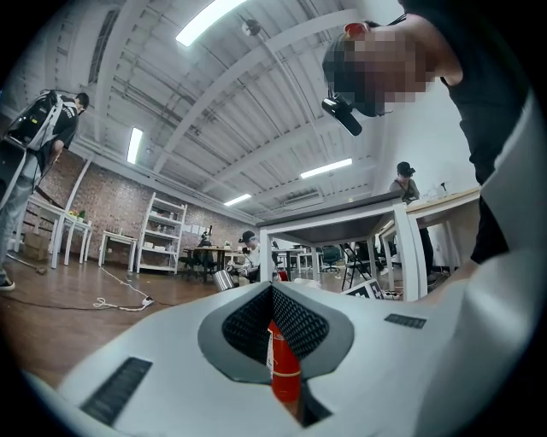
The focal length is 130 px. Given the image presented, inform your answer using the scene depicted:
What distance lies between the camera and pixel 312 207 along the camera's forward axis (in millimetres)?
5096

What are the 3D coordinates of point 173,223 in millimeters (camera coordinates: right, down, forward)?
(-2639, 153, 2982)

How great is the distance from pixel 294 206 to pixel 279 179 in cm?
141.4

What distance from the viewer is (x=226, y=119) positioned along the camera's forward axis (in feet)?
6.499

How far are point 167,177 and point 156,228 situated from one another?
4.653 ft

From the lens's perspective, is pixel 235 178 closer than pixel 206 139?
No

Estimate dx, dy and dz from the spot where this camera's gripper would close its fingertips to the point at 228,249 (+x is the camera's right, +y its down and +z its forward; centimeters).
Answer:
(-86.2, 57.9, 231.0)

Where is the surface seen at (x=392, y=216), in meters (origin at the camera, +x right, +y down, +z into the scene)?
(0.679, -0.007, 0.572)

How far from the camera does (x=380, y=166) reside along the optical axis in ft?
8.931

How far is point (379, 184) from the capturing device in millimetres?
3260

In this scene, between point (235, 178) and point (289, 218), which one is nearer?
point (289, 218)

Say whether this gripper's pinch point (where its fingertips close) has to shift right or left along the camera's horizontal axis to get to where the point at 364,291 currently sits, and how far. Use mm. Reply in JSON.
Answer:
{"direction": "right", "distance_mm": 175}

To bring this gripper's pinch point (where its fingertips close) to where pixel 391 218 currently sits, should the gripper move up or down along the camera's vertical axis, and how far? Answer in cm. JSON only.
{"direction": "up", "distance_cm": 5.0}

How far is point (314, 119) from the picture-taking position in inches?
79.91

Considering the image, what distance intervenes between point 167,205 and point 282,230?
11.521ft

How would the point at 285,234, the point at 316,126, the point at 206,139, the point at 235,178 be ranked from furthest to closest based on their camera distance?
the point at 235,178, the point at 206,139, the point at 316,126, the point at 285,234

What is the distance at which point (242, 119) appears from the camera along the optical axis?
2022mm

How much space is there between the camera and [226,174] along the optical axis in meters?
3.148

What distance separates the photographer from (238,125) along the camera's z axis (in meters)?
2.136

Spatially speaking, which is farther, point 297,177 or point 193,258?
point 297,177

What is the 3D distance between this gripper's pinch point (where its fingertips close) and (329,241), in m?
1.508

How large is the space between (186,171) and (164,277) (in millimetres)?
2860

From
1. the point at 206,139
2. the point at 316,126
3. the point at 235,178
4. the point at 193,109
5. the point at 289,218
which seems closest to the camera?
the point at 289,218

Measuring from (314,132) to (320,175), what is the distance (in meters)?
1.609

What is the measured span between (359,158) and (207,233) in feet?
14.679

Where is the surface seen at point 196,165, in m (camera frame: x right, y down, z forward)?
(-2.042, -1.414, 3.041)

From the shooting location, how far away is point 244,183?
405.4 cm
